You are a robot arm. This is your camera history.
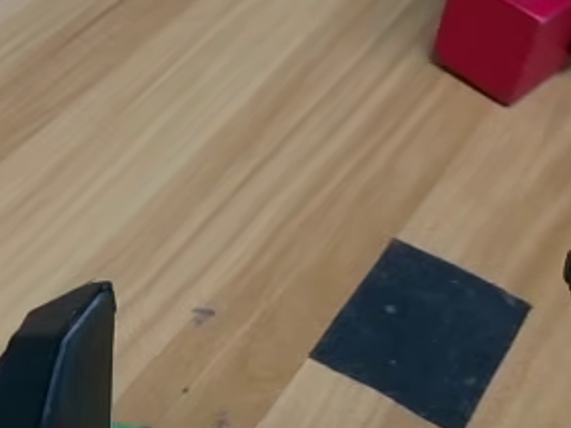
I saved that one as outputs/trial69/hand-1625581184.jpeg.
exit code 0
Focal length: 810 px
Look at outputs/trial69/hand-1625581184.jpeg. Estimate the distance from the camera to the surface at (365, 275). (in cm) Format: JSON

{"result_cm": 26.8}

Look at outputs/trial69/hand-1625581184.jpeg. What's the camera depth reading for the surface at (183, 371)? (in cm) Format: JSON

{"result_cm": 24.2}

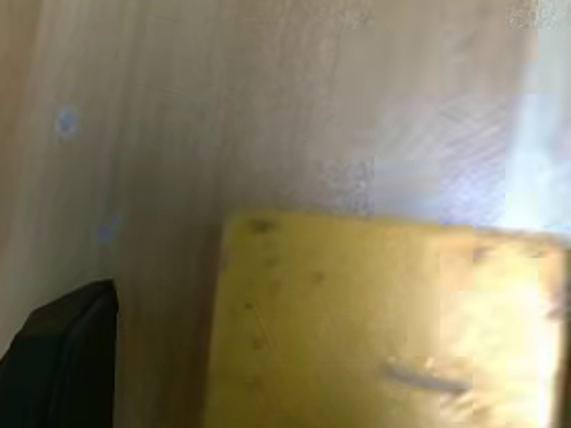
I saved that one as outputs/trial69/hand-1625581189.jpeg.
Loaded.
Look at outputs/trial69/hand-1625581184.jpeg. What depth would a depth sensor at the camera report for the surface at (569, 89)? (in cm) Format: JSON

{"result_cm": 32.9}

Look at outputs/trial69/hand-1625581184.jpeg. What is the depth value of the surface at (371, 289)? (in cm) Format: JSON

{"result_cm": 26.2}

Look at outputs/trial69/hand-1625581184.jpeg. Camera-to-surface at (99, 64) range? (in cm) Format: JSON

{"result_cm": 33.8}

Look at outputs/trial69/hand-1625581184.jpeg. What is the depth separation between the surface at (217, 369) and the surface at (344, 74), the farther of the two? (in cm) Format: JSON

{"result_cm": 9.3}

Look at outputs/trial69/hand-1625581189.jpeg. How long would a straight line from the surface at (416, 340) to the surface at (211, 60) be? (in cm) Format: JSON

{"result_cm": 6.5}

